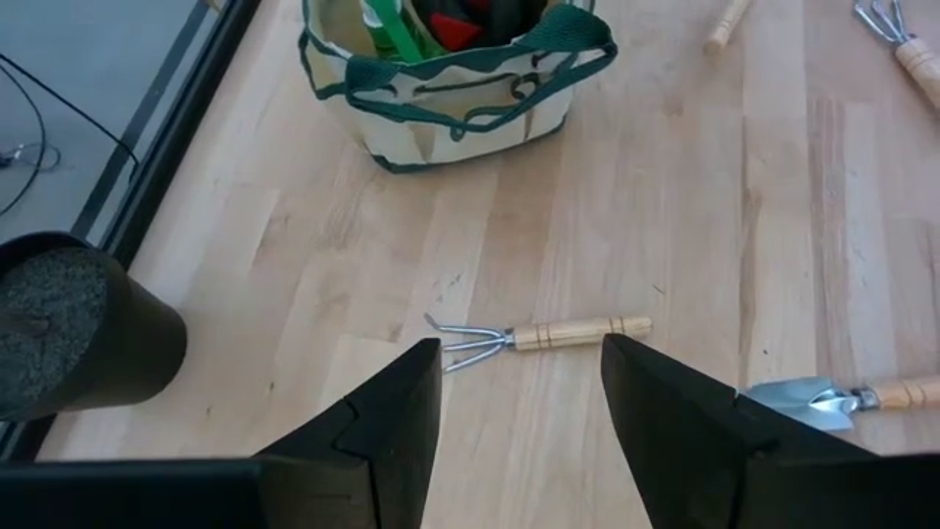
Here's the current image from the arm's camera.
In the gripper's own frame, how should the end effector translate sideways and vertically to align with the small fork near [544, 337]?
right: 3.7cm, then down: 9.9cm
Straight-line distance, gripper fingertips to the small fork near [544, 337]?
~22.1cm
